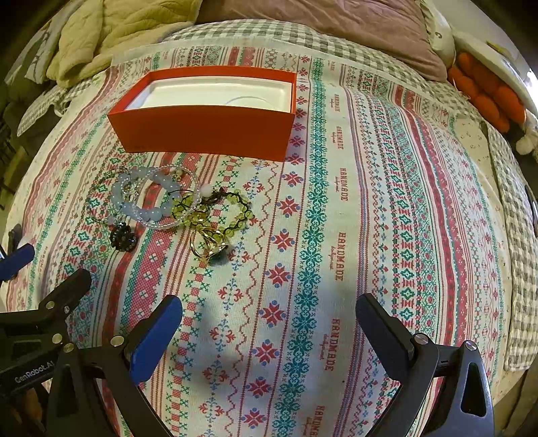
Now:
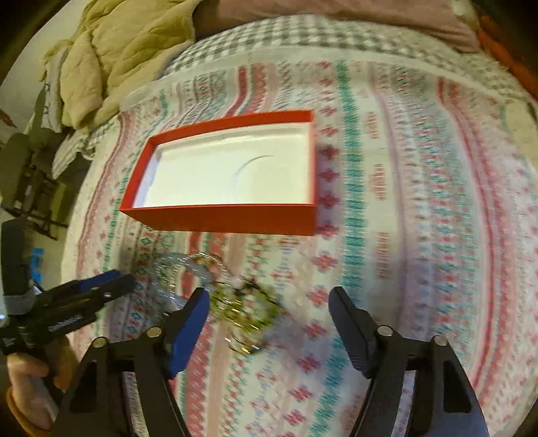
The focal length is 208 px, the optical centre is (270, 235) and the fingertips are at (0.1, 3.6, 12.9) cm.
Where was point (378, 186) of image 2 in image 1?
[339, 140]
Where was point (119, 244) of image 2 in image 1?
[82, 169]
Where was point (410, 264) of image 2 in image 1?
[368, 192]
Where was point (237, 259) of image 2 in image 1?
[209, 173]
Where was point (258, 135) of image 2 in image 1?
[246, 84]
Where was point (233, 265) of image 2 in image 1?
[204, 177]
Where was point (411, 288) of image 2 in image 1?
[371, 211]
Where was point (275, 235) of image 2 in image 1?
[248, 157]
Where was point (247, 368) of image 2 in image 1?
[207, 285]
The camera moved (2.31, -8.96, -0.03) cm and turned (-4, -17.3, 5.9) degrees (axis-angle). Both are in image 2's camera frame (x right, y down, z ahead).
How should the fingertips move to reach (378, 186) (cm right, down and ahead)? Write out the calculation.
Same point in image 1: (339, 140)
Lens distortion: too large to triangulate
Depth by eye ≈ 17.5 cm
Right of the camera ≈ 10.2 cm
Down from the camera ≈ -4.6 cm
From the fingertips = (right, down, depth) - fingertips = (10.2, -4.6, 17.5) - (0.1, 3.6, 12.9) = (10.1, -8.2, 4.6) cm
Between the fingers? no
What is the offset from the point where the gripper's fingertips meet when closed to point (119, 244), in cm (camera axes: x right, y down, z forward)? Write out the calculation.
Same point in image 1: (82, 169)
Lens distortion: too large to triangulate
Depth by eye ≈ 23.1 cm
Right of the camera ≈ -20.9 cm
Down from the camera ≈ 1.3 cm
From the fingertips = (right, down, depth) - fingertips = (-20.9, 1.3, 23.1) - (0.1, 3.6, 12.9) = (-21.0, -2.3, 10.2) cm
Between the fingers? no
